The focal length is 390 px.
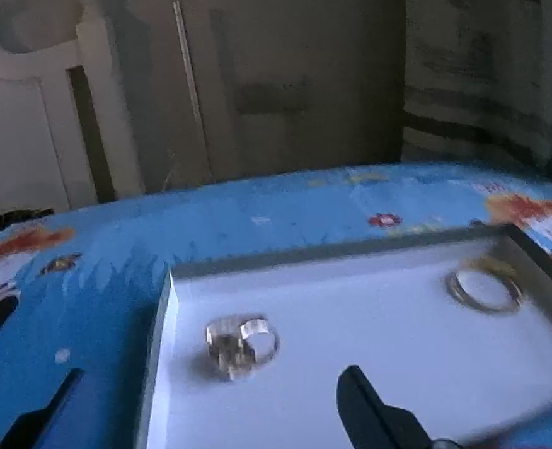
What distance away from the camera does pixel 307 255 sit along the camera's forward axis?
0.939 feet

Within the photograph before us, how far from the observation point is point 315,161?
1.018 metres

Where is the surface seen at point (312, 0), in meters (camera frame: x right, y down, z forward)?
(0.108, -0.557, 0.851)

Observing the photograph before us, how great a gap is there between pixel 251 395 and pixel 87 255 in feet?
0.808

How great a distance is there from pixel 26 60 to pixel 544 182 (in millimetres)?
1096

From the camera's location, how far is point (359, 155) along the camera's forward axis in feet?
3.369

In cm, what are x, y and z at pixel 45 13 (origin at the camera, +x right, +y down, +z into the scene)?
(-53.8, -55.3, 74.1)

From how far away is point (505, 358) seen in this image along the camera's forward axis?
0.207 meters

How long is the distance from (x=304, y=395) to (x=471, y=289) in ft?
0.524

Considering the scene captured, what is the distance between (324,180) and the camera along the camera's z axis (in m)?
0.500

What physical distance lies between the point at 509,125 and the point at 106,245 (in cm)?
70.3

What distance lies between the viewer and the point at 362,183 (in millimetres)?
489

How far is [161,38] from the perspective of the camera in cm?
83.2

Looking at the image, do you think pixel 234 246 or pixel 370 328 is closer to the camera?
pixel 370 328

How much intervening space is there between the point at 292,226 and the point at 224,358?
20.3 cm

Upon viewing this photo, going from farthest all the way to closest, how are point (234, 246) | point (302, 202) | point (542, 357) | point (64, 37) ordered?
point (64, 37), point (302, 202), point (234, 246), point (542, 357)

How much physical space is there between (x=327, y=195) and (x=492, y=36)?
1.729 feet

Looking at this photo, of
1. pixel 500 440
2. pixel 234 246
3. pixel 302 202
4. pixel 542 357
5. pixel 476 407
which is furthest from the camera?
pixel 302 202

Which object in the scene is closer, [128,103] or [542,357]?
[542,357]

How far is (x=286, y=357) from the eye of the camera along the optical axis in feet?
0.740

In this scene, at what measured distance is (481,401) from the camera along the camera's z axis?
0.182 meters

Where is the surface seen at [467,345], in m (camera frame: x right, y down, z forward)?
(0.126, 0.073, 0.221)

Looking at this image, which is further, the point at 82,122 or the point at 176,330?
the point at 82,122
